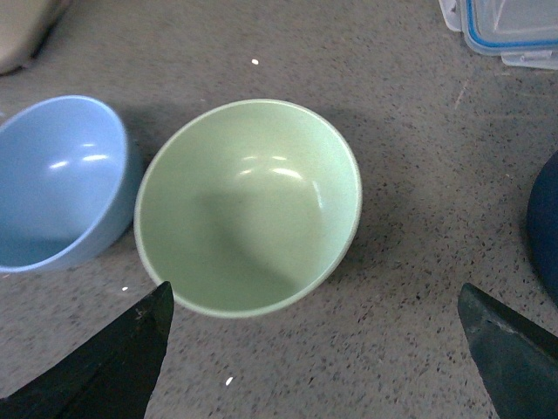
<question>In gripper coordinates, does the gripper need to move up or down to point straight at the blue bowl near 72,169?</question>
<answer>down</answer>
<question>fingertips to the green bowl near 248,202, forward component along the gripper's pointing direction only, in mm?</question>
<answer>152</answer>
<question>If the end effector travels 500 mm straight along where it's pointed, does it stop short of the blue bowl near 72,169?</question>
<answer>nope</answer>
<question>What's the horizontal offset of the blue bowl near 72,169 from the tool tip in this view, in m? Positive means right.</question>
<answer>-0.187</answer>
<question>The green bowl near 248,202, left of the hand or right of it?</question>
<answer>left</answer>
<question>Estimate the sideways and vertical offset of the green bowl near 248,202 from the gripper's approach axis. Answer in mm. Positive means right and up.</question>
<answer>(-31, -53)</answer>
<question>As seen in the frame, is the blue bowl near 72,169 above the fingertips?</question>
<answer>yep</answer>
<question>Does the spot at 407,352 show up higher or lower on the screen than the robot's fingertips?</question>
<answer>lower</answer>
